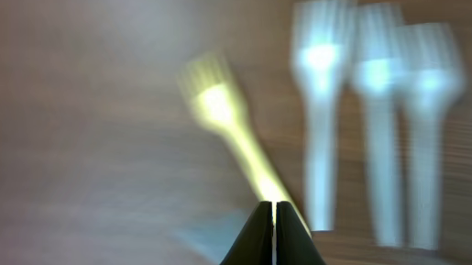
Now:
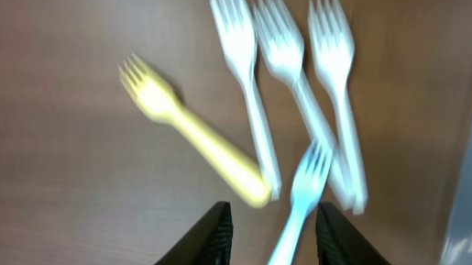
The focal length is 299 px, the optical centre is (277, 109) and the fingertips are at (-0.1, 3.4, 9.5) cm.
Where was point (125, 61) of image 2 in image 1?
[199, 66]
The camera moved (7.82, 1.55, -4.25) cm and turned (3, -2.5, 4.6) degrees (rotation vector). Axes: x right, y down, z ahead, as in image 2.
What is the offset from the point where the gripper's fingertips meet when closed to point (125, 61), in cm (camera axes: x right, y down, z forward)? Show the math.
Same point in image 1: (199, 66)
Lens distortion: small
Without the rotation = (199, 66) rotated by (-3, 2.5, -4.6) degrees = (211, 88)
Parallax in x = 211 - 125 = 86 px
Pixels from centre = 211 - 277 = -66 px
Depth = (focal length * move right - pixels from centre * move ahead) / parallax = (299 * 7.82 - (-66) * (-4.25)) / 86 = (2338.18 - 280.5) / 86 = 2057.68 / 86 = 23.9 cm
Right of the camera = (x - centre x) * depth / focal length = (125 - 277) * 23.9 / 299 = -12.1 cm
Down from the camera = (y - centre y) * depth / focal length = (61 - 109) * 23.9 / 299 = -3.8 cm
From the fingertips = (right, down, depth) - fingertips = (-12.1, -3.8, 23.9) - (-0.1, 3.4, 9.5) = (-12.0, -7.2, 14.4) cm
Between the fingers? no
